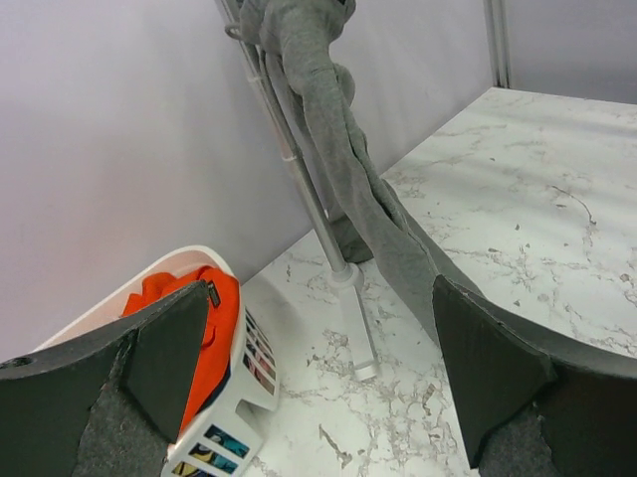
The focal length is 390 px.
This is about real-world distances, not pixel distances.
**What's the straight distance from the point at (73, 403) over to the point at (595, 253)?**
60.4 centimetres.

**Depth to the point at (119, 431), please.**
8.6 centimetres.

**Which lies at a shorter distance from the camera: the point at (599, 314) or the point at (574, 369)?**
The point at (574, 369).

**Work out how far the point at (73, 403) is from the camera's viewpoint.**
7.0 centimetres.

